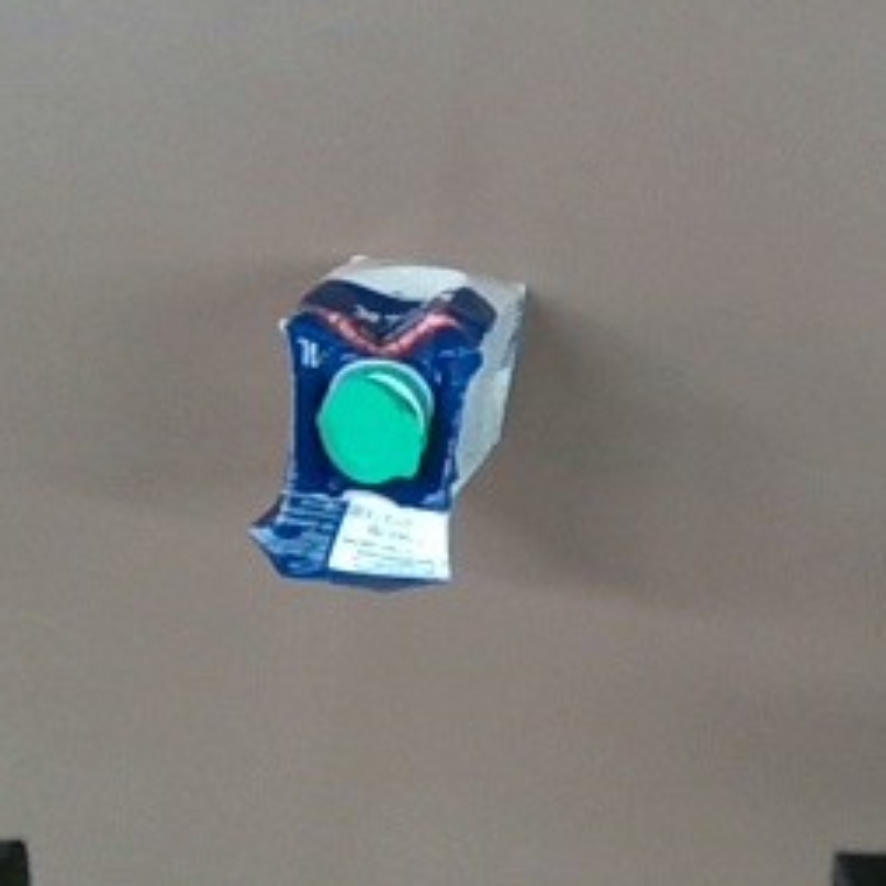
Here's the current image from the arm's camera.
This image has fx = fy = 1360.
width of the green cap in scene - 1.3 inches
